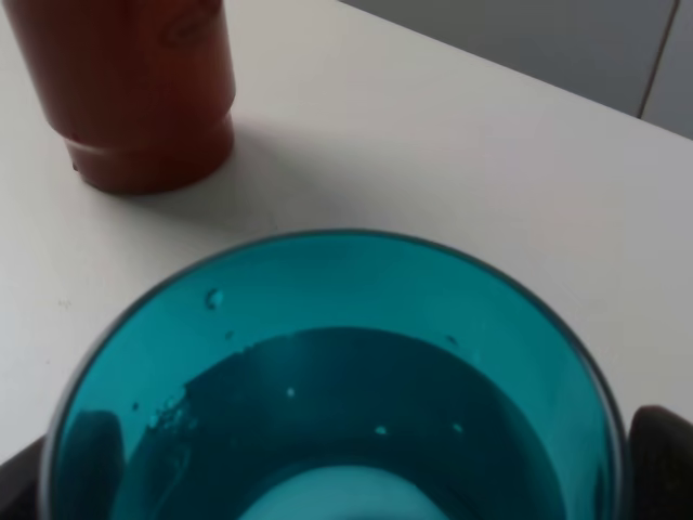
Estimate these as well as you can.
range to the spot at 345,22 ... 38 cm
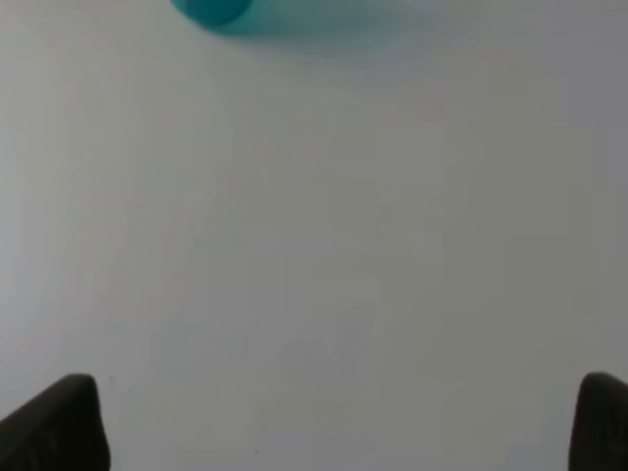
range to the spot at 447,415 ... 35 cm
